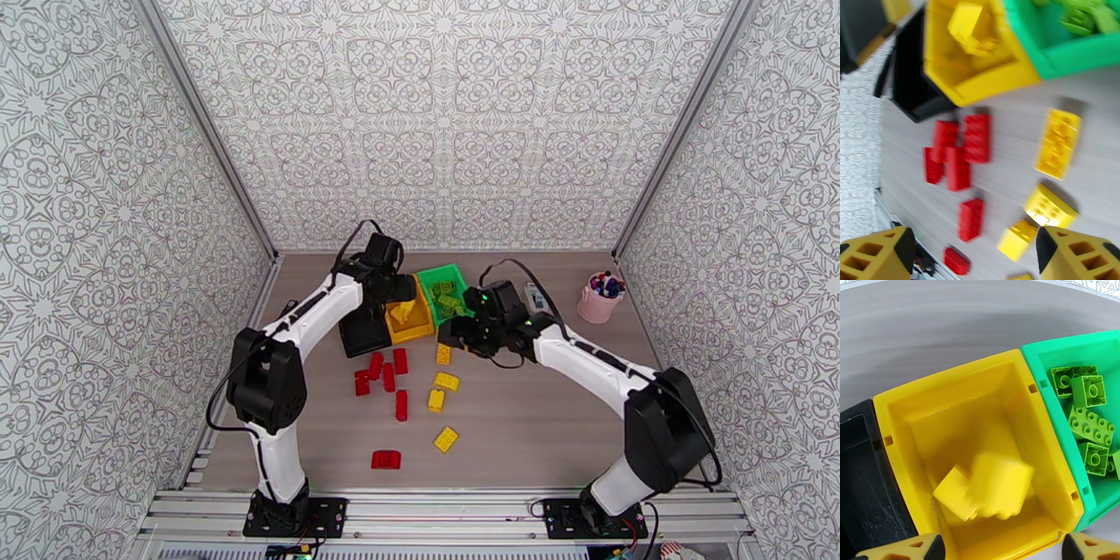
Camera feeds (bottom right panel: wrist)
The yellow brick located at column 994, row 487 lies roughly 10.2 cm from the fingertips.
